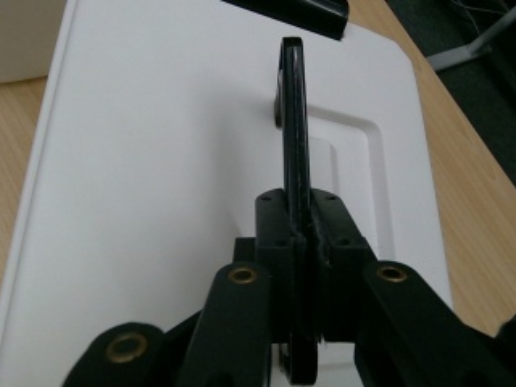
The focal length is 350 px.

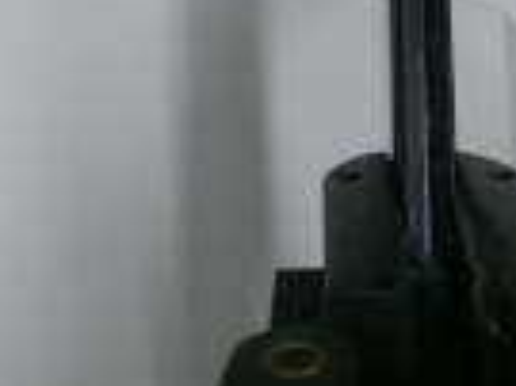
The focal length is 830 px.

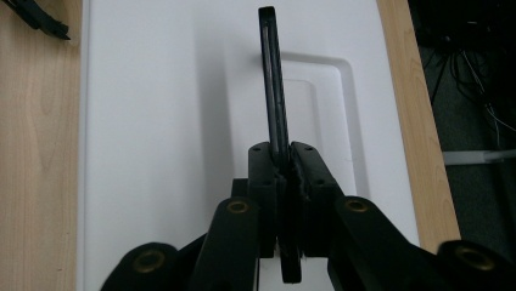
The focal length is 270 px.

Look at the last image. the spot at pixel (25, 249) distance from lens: 20.8 cm.
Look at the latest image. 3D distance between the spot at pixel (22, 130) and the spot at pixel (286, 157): 24.1 cm.
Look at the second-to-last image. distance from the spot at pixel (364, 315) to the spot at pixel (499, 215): 2.2 cm.
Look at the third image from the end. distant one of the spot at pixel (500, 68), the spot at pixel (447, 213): The spot at pixel (500, 68).
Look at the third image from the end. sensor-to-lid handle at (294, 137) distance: 10.5 cm.
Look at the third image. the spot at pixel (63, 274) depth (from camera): 21.3 cm.
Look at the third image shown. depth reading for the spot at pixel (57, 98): 23.2 cm.
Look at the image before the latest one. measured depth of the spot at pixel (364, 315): 7.7 cm.
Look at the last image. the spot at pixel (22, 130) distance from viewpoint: 22.0 cm.
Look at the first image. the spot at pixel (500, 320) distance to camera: 31.4 cm.
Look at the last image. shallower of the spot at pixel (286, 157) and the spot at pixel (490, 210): The spot at pixel (286, 157).
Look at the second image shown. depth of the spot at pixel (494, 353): 7.5 cm.
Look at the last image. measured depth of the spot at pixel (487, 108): 148.5 cm.
